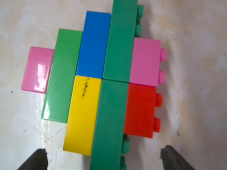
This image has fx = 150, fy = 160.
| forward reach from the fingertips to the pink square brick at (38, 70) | 3.8 cm. |
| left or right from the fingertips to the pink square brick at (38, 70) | Left. |
